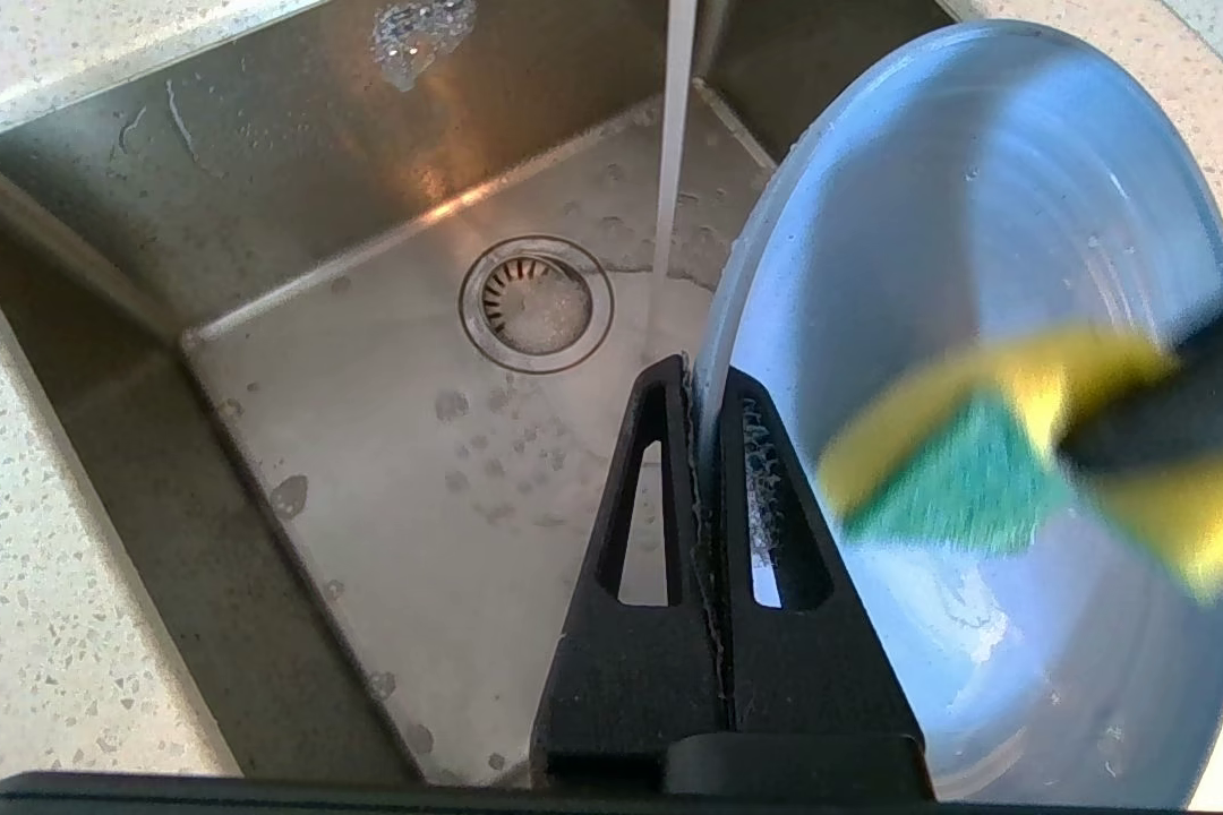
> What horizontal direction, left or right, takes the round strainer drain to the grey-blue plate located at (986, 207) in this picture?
right
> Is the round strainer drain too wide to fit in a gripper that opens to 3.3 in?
yes
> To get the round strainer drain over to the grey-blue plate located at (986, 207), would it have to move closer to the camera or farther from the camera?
closer
